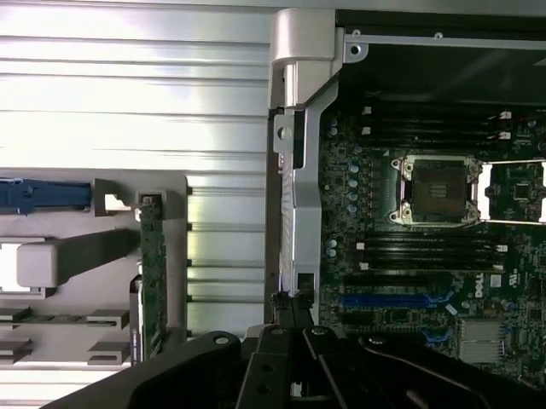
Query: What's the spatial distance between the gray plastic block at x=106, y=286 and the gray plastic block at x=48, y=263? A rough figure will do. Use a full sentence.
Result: As the crow flies, the gray plastic block at x=106, y=286 to the gray plastic block at x=48, y=263 is 15 cm.
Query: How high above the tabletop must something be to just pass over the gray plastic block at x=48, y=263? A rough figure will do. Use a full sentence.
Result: The top of the gray plastic block at x=48, y=263 is 15 cm above the tabletop.
